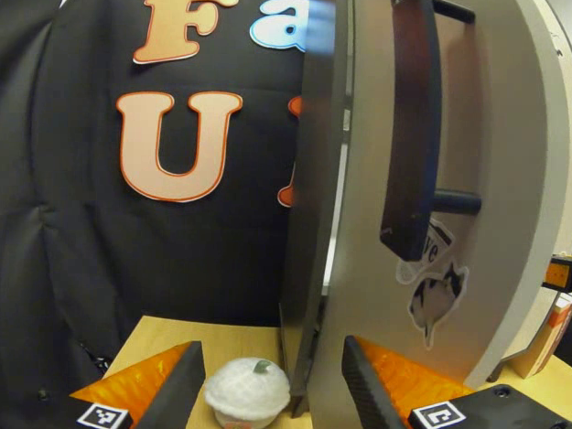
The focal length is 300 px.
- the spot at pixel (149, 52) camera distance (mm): 548
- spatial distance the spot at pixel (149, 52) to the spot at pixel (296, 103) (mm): 391
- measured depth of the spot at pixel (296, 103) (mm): 611
